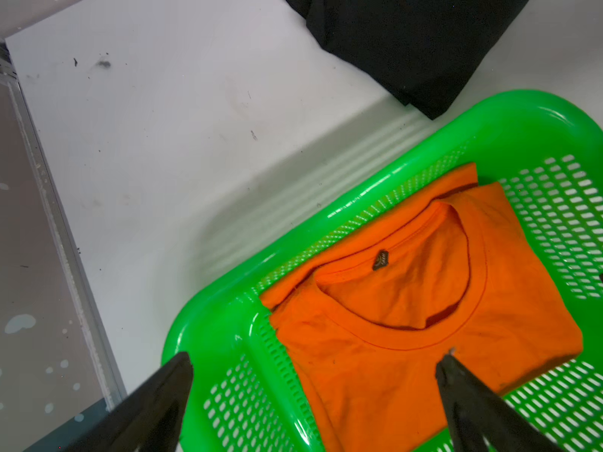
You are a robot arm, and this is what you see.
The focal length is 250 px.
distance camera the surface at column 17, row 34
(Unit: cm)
34.6 centimetres
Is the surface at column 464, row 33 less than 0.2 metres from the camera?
no
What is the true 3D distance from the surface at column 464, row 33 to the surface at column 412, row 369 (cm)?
35.3 centimetres
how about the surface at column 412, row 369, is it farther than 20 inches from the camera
no
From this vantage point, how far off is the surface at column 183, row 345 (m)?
0.195 metres
